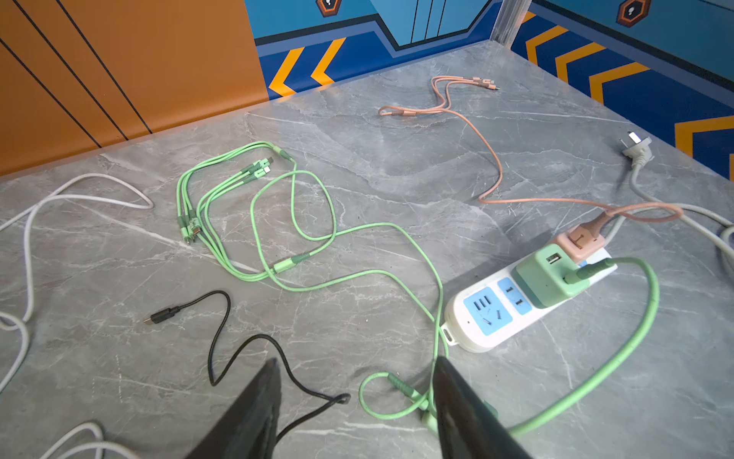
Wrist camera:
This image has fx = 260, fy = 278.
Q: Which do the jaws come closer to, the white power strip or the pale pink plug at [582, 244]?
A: The white power strip
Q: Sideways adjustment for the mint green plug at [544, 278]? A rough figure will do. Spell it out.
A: Sixteen centimetres right
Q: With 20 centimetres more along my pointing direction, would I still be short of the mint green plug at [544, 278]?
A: No
